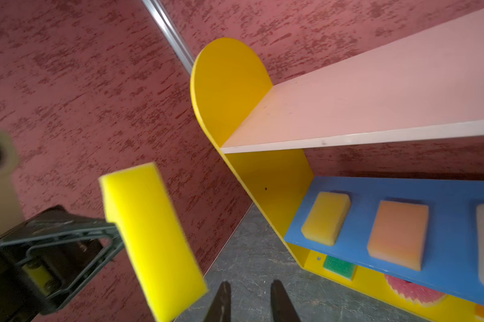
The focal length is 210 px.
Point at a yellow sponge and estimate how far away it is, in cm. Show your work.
Position in the image: (136, 199)
Endpoints: (122, 170), (182, 311)
Size in the image = √((182 - 122)² + (311 - 170)²) = 153 px
True size ≈ 8.5 cm
Distance = focal length × true size / size in the image = 210 × 8.5 / 153 = 11.7 cm
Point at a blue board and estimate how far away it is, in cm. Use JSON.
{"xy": [452, 198], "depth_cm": 35.7}
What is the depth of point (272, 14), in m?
0.46
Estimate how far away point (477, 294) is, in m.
0.27
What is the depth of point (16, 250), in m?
0.15
